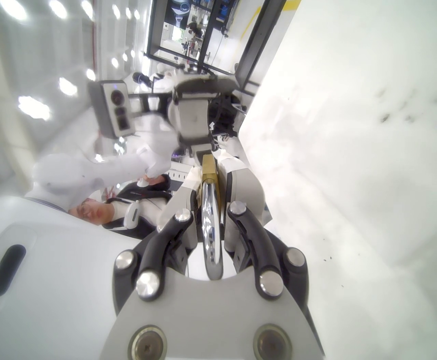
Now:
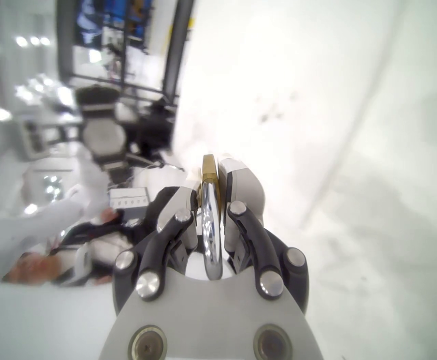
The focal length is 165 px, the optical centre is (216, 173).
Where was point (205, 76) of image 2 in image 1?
[303, 60]
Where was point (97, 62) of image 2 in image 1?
[177, 40]
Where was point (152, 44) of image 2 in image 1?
[232, 27]
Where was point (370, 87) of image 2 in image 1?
out of view
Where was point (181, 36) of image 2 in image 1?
[270, 20]
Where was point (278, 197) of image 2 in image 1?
[377, 219]
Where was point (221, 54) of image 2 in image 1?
[332, 35]
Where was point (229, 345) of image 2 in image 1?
on the gripper
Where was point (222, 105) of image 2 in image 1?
[320, 94]
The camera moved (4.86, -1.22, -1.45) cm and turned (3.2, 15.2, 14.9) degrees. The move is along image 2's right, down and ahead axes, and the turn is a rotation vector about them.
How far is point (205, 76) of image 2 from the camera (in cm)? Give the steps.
Same point in image 1: (303, 60)
Lens distortion: too large to triangulate
Estimated depth: about 37.9 cm
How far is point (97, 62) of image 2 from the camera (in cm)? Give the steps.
Same point in image 1: (177, 40)
Lens distortion: too large to triangulate
Estimated depth: about 263.8 cm
